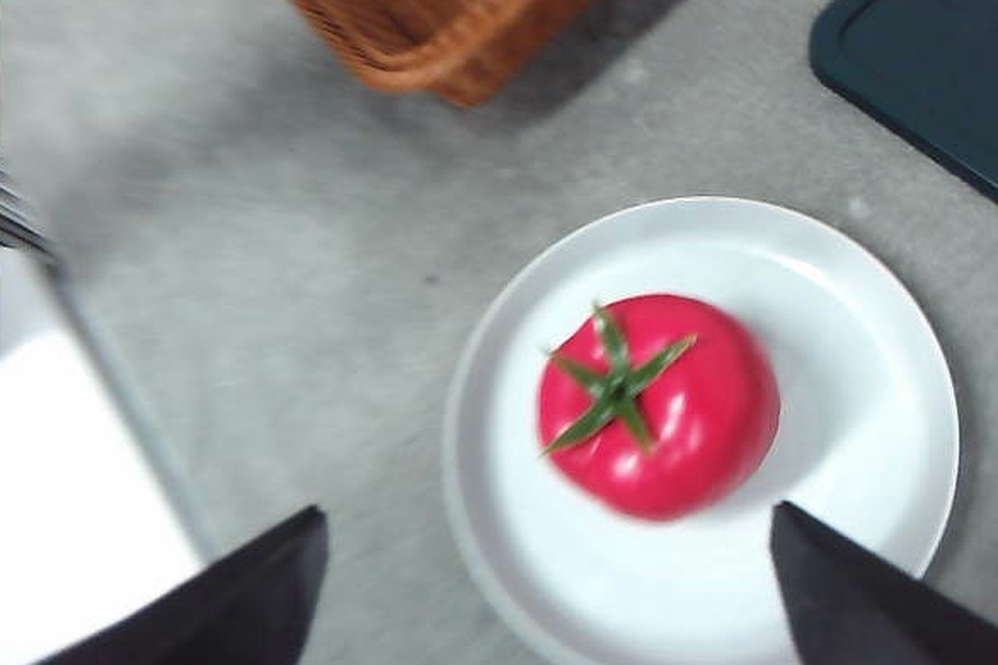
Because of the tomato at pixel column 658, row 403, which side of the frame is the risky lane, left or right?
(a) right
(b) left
a
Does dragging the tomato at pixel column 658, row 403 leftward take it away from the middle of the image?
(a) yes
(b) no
b
